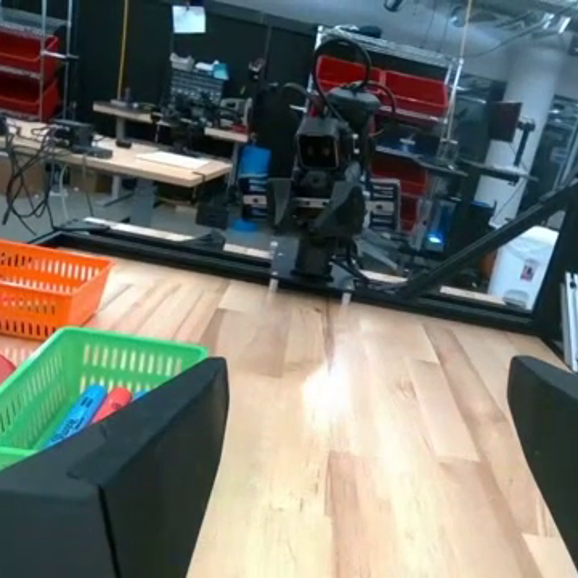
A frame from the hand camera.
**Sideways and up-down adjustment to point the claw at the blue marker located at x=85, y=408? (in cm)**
left: 18.4 centimeters; down: 14.9 centimeters

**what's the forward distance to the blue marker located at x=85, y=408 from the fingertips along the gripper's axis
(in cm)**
around 22.4 centimeters

